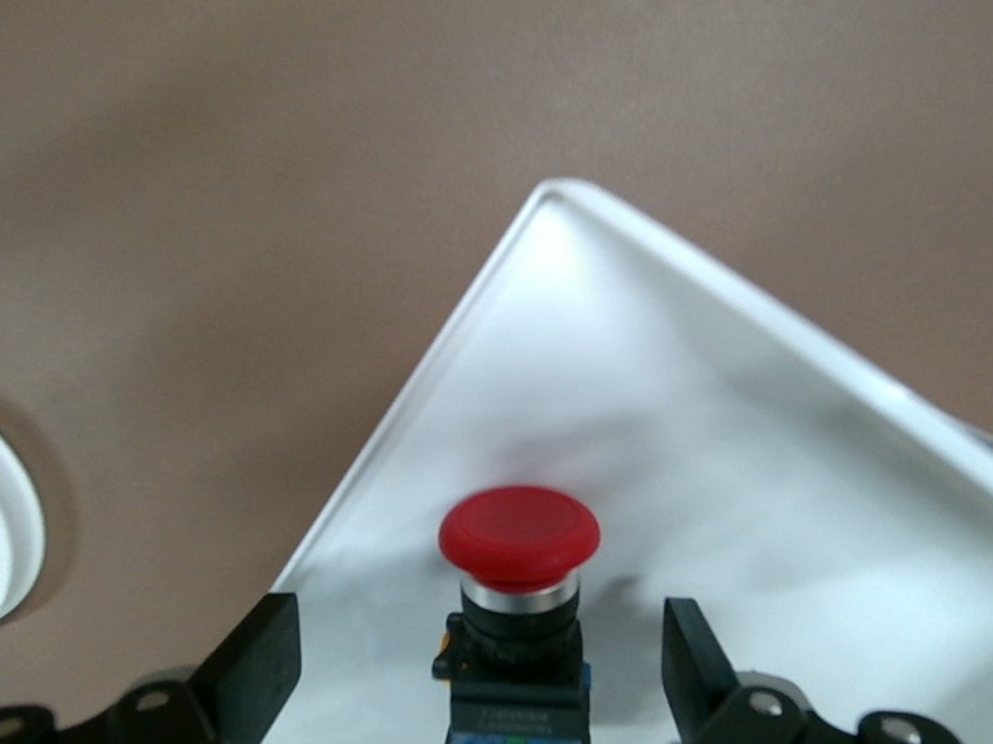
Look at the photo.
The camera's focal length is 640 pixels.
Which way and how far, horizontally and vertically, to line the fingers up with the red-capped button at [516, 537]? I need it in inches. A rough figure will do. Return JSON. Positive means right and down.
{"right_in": 0, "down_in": -1}
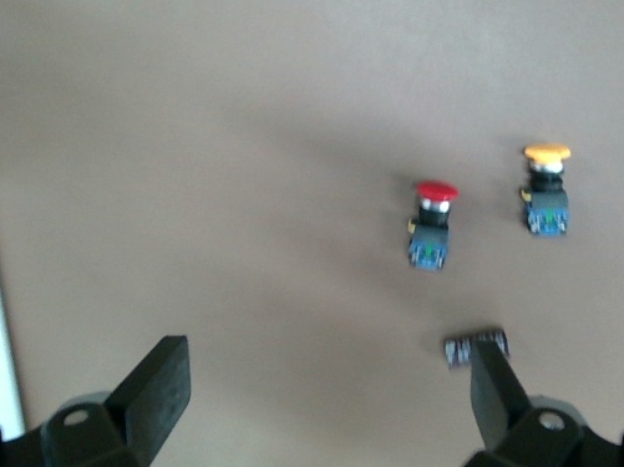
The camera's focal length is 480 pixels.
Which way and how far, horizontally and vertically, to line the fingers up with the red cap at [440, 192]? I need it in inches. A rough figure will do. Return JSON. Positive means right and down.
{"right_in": 3, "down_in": 0}
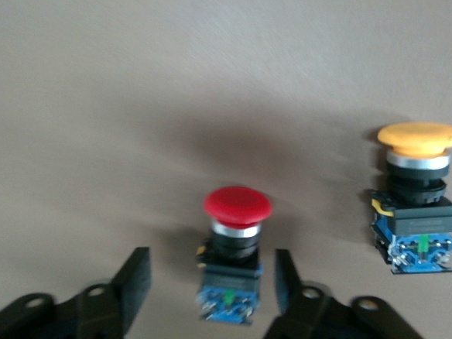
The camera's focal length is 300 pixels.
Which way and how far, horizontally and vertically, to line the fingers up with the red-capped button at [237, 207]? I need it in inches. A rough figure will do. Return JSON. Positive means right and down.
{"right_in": 1, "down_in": -1}
